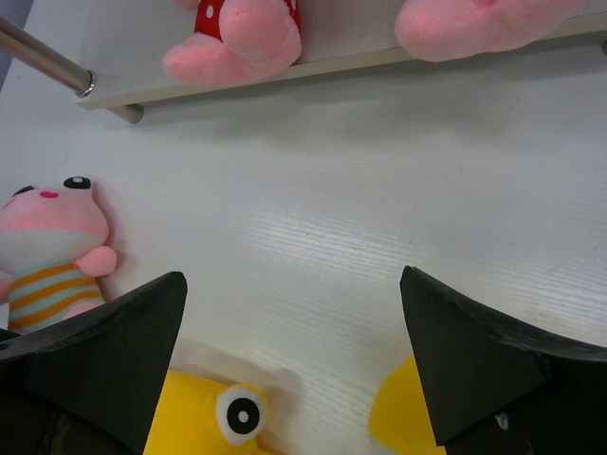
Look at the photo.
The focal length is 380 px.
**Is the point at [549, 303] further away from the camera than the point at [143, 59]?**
nope

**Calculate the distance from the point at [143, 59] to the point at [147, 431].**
34.1 cm

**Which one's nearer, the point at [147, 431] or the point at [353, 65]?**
the point at [147, 431]

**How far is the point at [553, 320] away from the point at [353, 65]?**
22.2 cm

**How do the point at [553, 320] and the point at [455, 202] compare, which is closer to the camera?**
the point at [553, 320]

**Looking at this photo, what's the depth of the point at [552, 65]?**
27.2 cm

